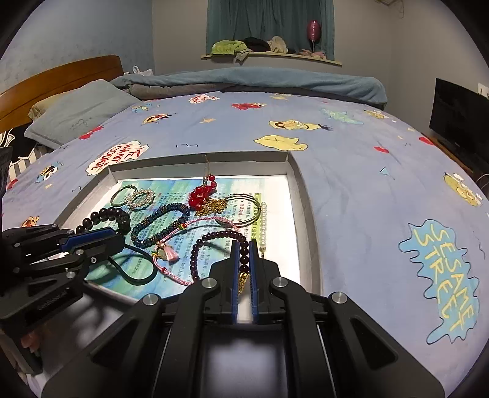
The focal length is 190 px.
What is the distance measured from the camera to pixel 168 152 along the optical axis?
0.340 metres

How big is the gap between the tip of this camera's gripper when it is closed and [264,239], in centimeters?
3.8

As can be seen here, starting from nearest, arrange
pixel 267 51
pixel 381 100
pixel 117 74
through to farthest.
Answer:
1. pixel 381 100
2. pixel 117 74
3. pixel 267 51

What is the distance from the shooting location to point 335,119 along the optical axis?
19.36 inches

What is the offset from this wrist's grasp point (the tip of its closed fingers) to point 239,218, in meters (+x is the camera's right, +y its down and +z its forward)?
(-0.004, -0.019, 0.058)

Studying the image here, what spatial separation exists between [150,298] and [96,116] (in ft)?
3.327

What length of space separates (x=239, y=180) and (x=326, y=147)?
7.68 inches

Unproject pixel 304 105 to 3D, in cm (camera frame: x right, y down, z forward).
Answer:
(24.0, -36.5, 63.2)

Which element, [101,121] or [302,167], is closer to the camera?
[302,167]

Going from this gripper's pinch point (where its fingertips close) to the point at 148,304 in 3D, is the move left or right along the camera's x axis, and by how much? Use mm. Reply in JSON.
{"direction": "left", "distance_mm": 39}

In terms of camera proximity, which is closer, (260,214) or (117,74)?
(260,214)

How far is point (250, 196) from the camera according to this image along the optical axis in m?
0.213

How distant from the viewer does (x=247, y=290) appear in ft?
0.414

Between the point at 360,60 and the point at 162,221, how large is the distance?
8.113 feet

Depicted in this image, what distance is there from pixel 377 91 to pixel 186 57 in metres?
2.056

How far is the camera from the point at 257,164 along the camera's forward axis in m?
0.237

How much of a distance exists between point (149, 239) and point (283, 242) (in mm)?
130

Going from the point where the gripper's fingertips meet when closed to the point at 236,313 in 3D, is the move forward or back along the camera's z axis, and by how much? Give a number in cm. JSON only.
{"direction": "back", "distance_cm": 6.3}

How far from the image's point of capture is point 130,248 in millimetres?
162

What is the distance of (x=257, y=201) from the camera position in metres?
0.204

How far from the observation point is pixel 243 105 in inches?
25.00

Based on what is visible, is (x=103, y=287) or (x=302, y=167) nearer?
(x=103, y=287)

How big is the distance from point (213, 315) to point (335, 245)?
128mm

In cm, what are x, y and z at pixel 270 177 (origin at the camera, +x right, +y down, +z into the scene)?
(3.6, -2.9, 23.6)

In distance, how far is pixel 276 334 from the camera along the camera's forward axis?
0.319 ft

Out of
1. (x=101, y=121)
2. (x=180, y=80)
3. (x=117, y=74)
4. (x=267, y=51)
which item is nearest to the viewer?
(x=101, y=121)

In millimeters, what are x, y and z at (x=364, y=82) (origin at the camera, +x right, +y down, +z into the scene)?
(700, -683, 751)
